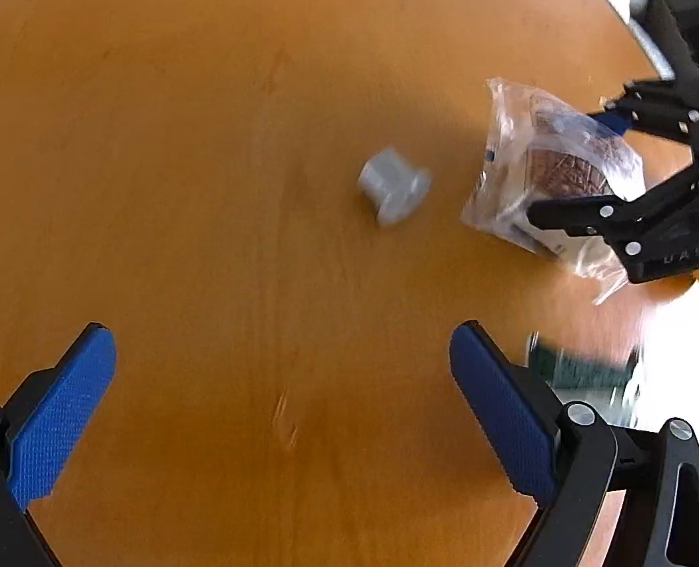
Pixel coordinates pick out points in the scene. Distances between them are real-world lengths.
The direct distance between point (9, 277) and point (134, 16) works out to eight inches.
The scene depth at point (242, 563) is six inches.
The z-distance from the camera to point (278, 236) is eight inches.
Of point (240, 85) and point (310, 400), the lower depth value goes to point (310, 400).
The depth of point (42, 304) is six inches.
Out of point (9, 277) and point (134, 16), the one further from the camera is point (134, 16).
